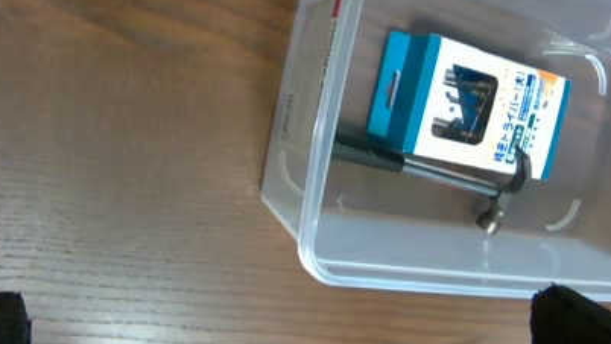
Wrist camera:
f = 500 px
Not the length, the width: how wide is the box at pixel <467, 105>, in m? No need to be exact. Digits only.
0.08

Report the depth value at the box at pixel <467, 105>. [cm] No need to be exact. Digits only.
32

